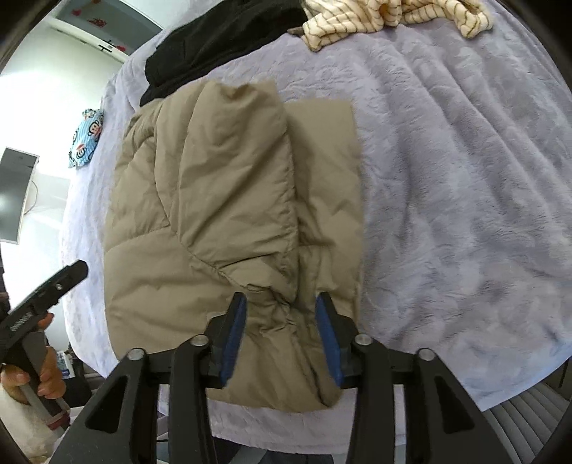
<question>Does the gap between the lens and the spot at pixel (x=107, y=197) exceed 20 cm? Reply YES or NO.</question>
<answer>YES</answer>
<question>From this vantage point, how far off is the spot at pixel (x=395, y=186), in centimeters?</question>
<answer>18.4</answer>
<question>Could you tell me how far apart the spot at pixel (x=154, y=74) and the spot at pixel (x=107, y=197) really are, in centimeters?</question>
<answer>37.5</answer>
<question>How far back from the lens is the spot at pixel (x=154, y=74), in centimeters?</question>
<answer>40.3</answer>
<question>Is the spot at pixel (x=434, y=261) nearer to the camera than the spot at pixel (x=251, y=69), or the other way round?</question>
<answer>spot at pixel (x=434, y=261)</answer>
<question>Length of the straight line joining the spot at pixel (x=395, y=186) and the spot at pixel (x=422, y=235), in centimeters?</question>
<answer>5.3</answer>
